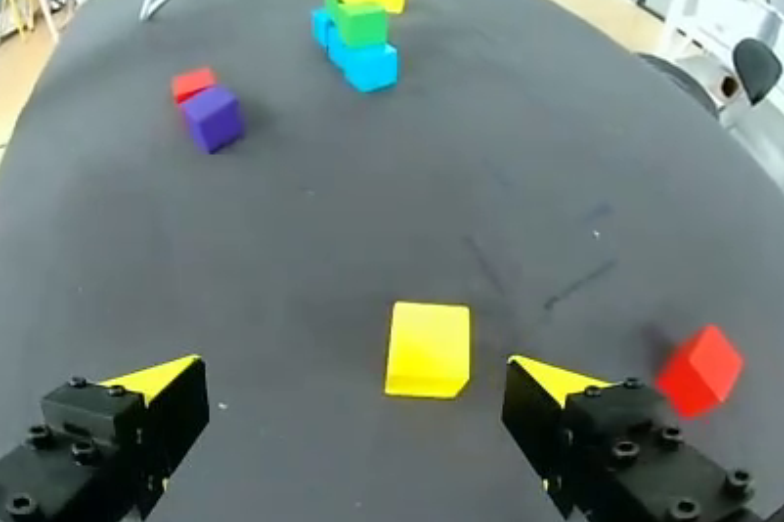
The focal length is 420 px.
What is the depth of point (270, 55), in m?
0.35
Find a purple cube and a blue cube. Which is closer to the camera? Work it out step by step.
Purple cube: pixel (212, 114), depth ≈ 24.7 cm
Blue cube: pixel (368, 67), depth ≈ 29.2 cm
Compare the depths: 24.7 < 29.2
Closer: purple cube
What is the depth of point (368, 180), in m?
0.25
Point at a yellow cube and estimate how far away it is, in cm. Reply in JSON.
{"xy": [429, 339], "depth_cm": 14.9}
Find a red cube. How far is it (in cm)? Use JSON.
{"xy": [698, 378], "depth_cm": 13.0}
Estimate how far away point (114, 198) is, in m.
0.24
